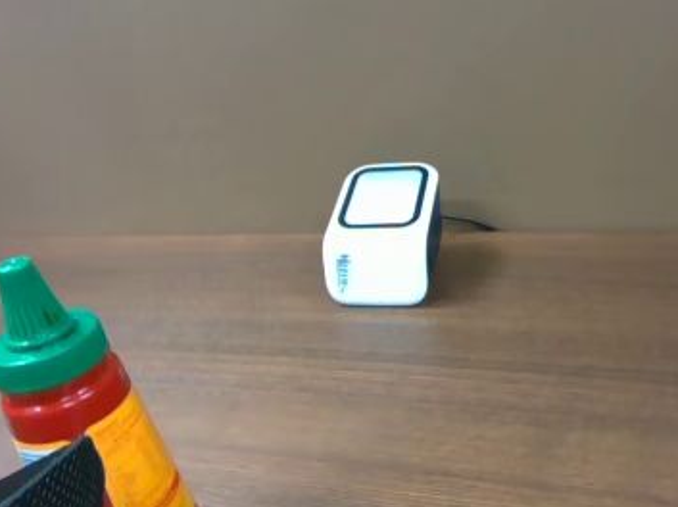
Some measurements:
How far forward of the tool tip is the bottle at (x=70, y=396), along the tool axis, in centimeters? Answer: Measured along the approach axis, the fingertips are short of the bottle at (x=70, y=396) by 10.5 cm.
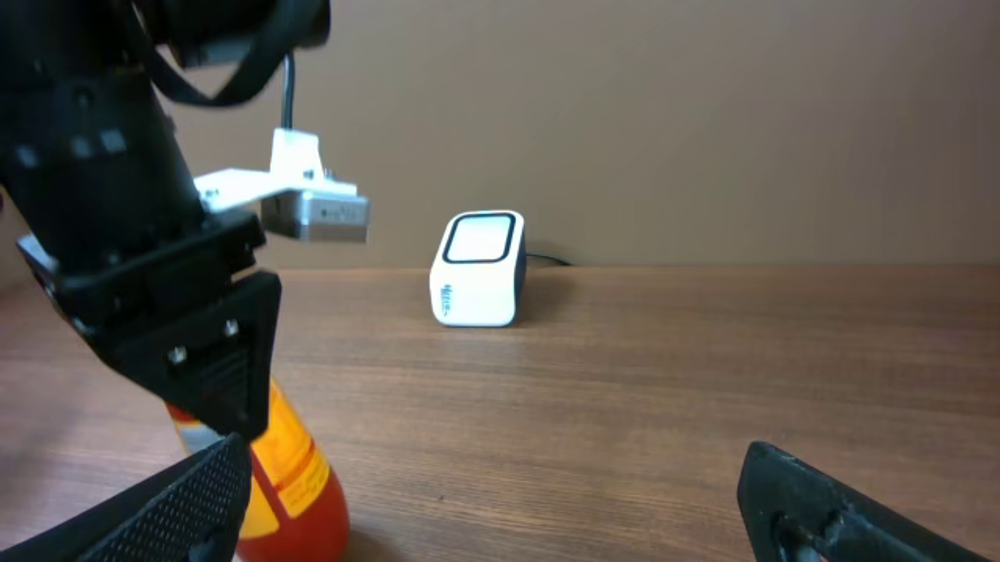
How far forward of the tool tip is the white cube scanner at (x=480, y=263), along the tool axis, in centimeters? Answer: Measured along the approach axis, the fingertips are short of the white cube scanner at (x=480, y=263) by 40.4 cm.
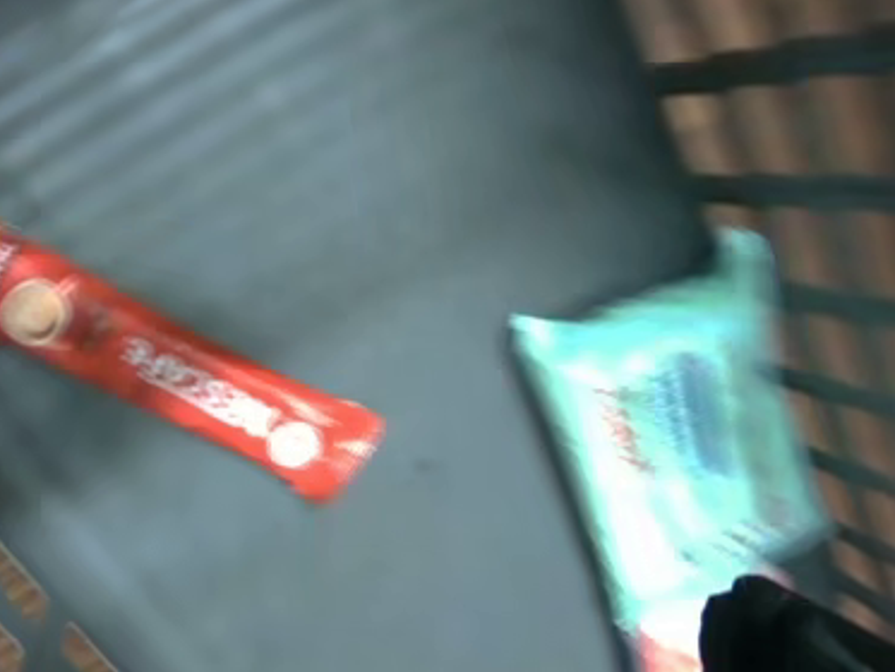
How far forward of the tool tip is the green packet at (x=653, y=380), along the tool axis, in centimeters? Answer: Measured along the approach axis, the fingertips are short of the green packet at (x=653, y=380) by 13.5 cm.
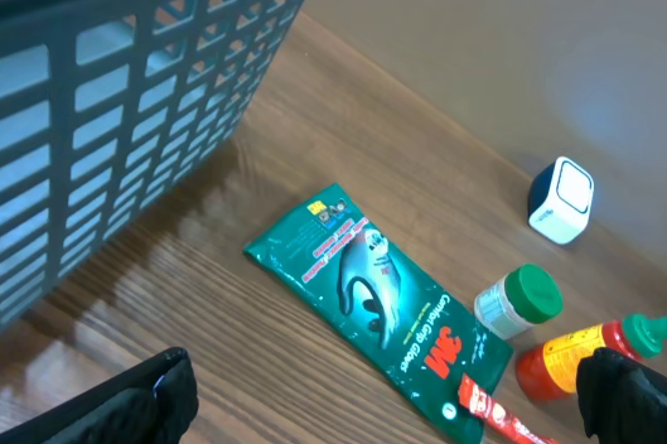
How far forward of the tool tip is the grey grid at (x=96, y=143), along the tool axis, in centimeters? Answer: Measured along the approach axis, the fingertips are short of the grey grid at (x=96, y=143) by 12.6 cm.
